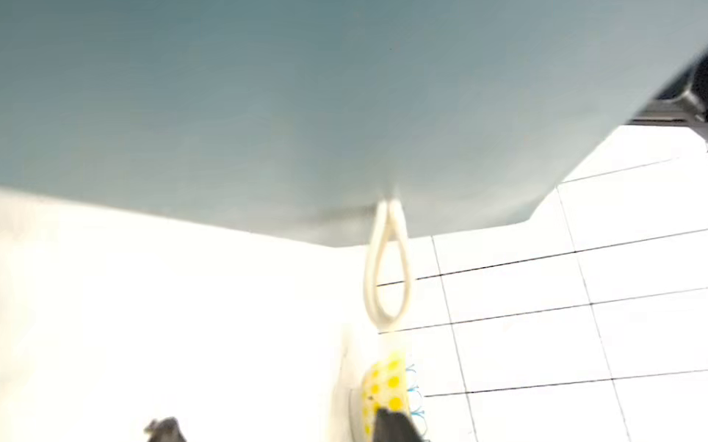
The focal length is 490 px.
**Question:** depth check: pixel [704, 255] beyond pixel [42, 410]?
**Answer:** yes

**Question:** Ranking pixel [436, 343] and pixel [183, 393] by distance from the camera, which comes out farther?
**Answer:** pixel [436, 343]

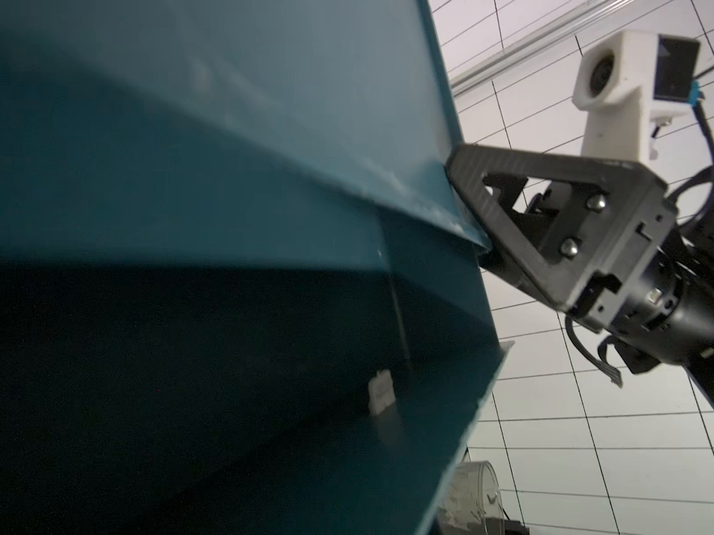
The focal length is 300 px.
**Question:** depth check: pixel [680, 94] beyond pixel [507, 395]?
**Answer:** no

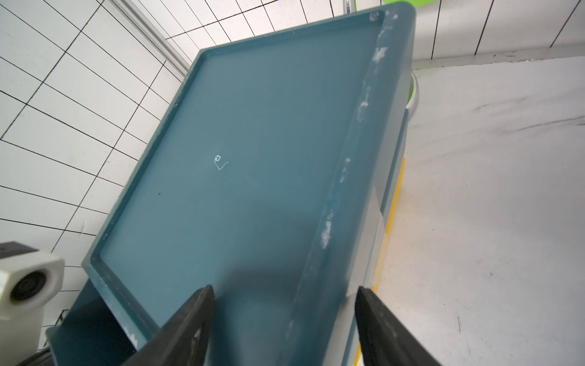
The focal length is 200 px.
**Question:** depth check: pixel [506, 301] beyond pixel [160, 33]?
**Answer:** no

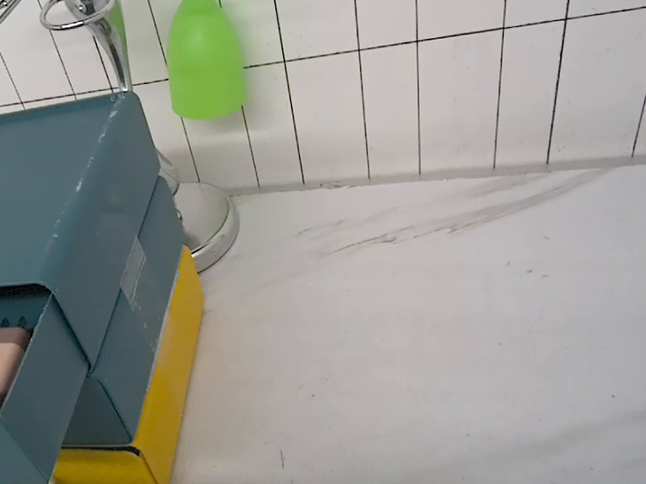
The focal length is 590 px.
**Question:** depth check: pixel [588, 344] beyond pixel [623, 200]?
**Answer:** no

